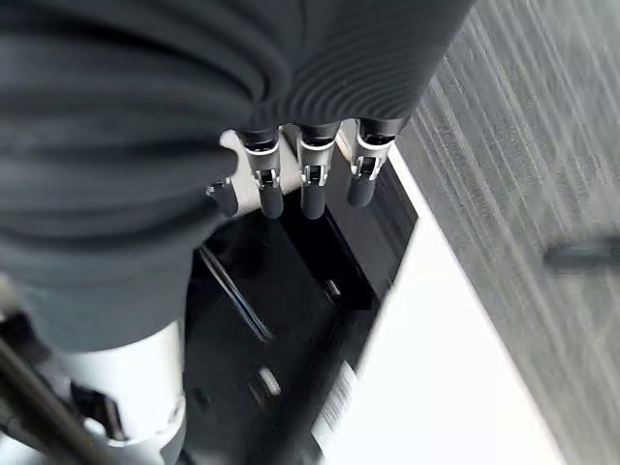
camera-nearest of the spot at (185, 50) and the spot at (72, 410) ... the spot at (185, 50)
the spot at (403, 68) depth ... 0.071 m
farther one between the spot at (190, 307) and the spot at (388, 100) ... the spot at (190, 307)
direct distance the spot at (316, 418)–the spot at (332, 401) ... 0.016 m
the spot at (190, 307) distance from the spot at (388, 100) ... 0.121 m
